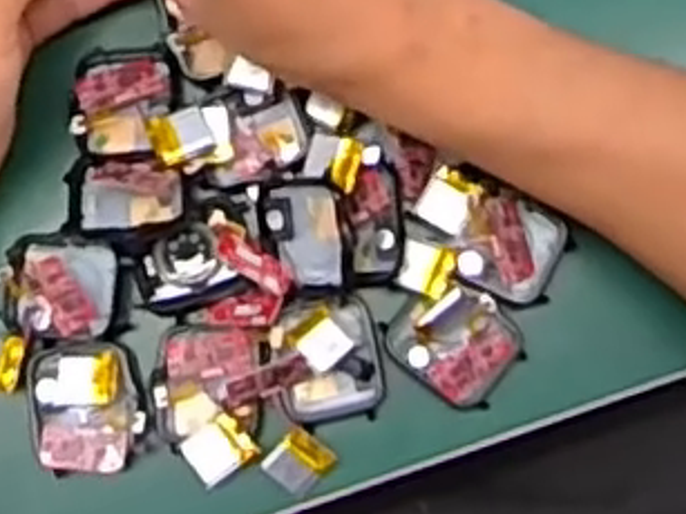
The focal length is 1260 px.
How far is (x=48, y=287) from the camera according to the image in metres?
0.457

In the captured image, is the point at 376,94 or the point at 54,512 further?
the point at 54,512

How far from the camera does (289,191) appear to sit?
0.457 m

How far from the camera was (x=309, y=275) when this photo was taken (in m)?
0.457

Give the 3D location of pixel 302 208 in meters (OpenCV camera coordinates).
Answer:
(-0.014, -0.017, 0.456)

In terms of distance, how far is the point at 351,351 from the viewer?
0.456 meters

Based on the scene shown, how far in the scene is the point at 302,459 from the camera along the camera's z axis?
0.454 m

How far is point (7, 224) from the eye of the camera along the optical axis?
46.4 cm

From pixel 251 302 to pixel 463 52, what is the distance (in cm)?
12.0

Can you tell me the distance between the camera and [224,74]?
0.463 metres

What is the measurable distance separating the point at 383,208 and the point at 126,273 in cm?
9.4

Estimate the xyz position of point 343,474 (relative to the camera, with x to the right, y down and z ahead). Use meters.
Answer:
(0.000, 0.078, 0.458)

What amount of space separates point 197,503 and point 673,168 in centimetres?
22.3

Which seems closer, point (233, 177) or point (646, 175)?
point (646, 175)

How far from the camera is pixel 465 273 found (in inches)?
17.99

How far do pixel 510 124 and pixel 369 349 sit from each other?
101mm

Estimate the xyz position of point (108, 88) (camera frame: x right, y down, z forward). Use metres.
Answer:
(-0.085, -0.061, 0.461)

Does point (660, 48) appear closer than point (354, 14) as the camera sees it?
No

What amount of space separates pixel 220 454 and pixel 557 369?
12.5 centimetres

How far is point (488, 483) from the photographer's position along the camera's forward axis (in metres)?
0.651

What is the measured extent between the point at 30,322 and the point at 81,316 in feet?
0.063
